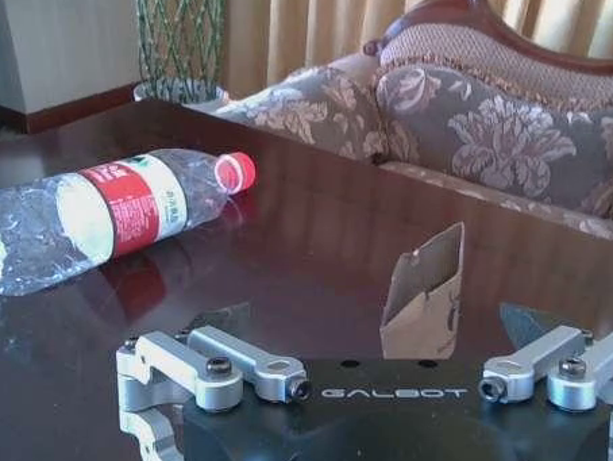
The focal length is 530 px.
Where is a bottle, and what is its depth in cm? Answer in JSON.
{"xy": [30, 235], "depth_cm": 30.0}
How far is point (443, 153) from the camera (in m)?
1.400
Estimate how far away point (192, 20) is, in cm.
186.5
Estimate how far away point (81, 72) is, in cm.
249.2
